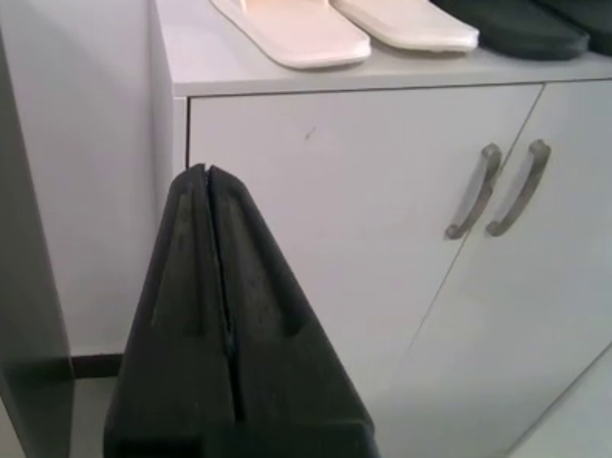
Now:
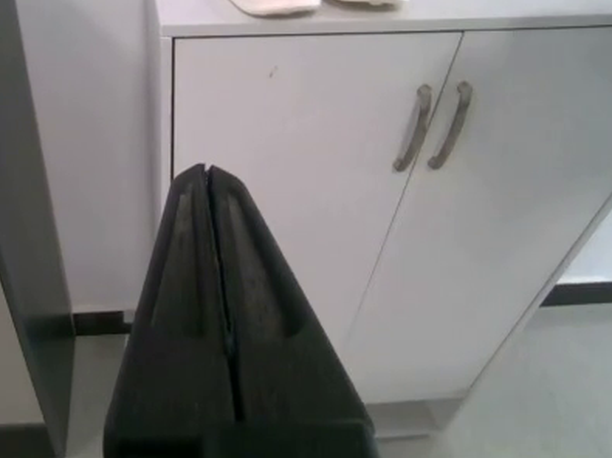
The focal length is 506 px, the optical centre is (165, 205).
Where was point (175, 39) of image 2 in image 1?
[191, 98]
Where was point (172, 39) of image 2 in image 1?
[187, 98]
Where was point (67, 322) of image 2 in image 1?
[64, 365]
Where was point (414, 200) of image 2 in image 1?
[466, 266]
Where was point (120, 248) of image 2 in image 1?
[123, 290]
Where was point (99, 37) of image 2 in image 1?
[100, 70]
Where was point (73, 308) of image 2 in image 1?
[71, 351]
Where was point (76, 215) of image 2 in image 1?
[76, 258]
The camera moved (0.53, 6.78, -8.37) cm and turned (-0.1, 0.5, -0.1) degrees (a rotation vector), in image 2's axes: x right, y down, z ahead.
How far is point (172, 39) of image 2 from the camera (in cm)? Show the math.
Same point in image 1: (187, 98)
Lens distortion: small
Without the rotation = (187, 98) rotated by (0.1, -0.5, 0.1) degrees = (183, 97)
Shift in y = 97 − 39 = 58 px
Pixels from centre = 97 − 205 = -108 px
Depth = (focal length × move down − pixels from centre × move ahead) / shift = (506 × 6.78 − (-108) × (-8.37)) / 58 = (3430.68 − 903.96) / 58 = 2526.72 / 58 = 43.6 cm
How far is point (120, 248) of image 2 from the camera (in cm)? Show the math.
Same point in image 1: (123, 290)
Lens distortion: small
Without the rotation = (123, 290) rotated by (0.1, -0.5, 0.1) degrees = (118, 289)
Shift in y = 289 − 248 = 41 px
Pixels from centre = 289 − 205 = 84 px
Depth = (focal length × move down − pixels from centre × move ahead) / shift = (506 × 6.78 − 84 × (-8.37)) / 41 = (3430.68 − (-703.08)) / 41 = 4133.76 / 41 = 100.8 cm
